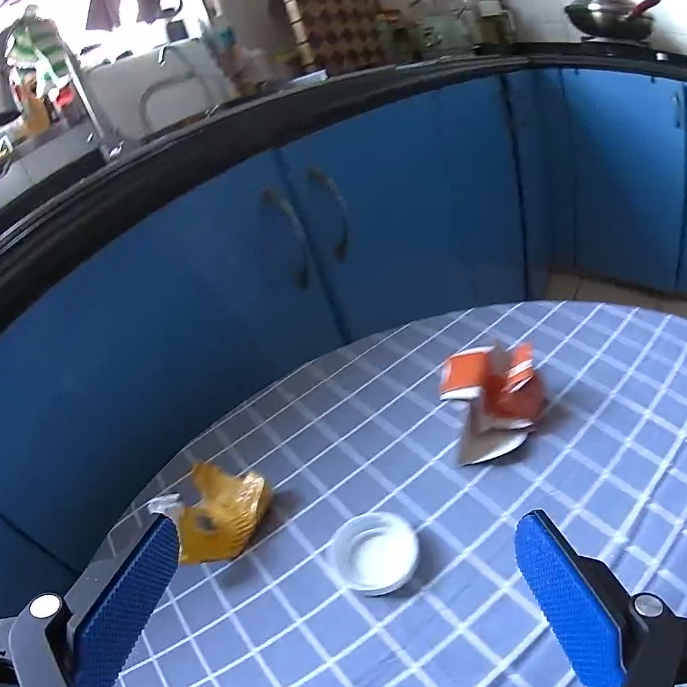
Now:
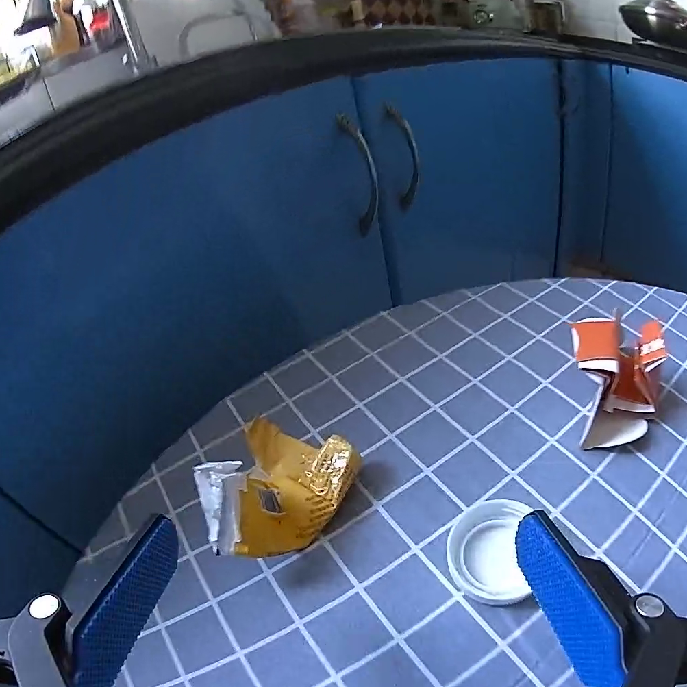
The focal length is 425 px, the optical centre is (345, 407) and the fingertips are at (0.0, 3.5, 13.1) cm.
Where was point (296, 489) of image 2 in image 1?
[226, 513]
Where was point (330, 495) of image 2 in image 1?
[249, 517]
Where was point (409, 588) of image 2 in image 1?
[309, 584]
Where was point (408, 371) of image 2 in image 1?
[321, 413]
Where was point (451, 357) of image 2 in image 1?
[358, 396]
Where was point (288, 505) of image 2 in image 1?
[220, 526]
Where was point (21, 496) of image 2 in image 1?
[31, 530]
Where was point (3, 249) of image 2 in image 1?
[7, 341]
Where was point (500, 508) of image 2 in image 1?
[376, 520]
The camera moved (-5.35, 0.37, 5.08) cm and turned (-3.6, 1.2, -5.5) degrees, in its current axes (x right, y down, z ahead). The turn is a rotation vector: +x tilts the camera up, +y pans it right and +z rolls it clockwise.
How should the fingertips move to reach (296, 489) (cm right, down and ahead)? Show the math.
Match in image 1: (226, 513)
Lens distortion: too large to triangulate
Estimated depth ≈ 16.8 cm
Right of the camera = (x - centre x) * depth / focal length = (296 - 345) * 16.8 / 425 = -1.9 cm
Down from the camera = (y - centre y) * depth / focal length = (489 - 407) * 16.8 / 425 = 3.2 cm
From the fingertips = (right, down, depth) - fingertips = (-1.9, 3.2, 16.8) - (0.0, 3.5, 13.1) = (-1.9, -0.3, 3.7) cm
Would the fingertips close on that exact spot? no
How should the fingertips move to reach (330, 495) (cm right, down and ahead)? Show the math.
Match in image 1: (249, 517)
Lens distortion: small
With the camera's turn undone = (249, 517) rotated by (3.6, -1.2, 5.5) degrees = (232, 479)
Disparity in x = 232 - 330 = -98 px
Pixels from centre = 232 - 345 = -113 px
Depth = (focal length * move right - pixels from centre * move ahead) / disparity = (425 * (-5.35) - (-113) * 5.08) / (-98) = (-2273.75 - (-574.04)) / (-98) = -1699.71 / (-98) = 17.3 cm
Right of the camera = (x - centre x) * depth / focal length = (330 - 345) * 17.3 / 425 = -0.6 cm
Down from the camera = (y - centre y) * depth / focal length = (495 - 407) * 17.3 / 425 = 3.6 cm
From the fingertips = (right, down, depth) - fingertips = (-0.6, 3.6, 17.3) - (0.0, 3.5, 13.1) = (-0.6, 0.1, 4.2) cm
Would the fingertips close on that exact spot? no
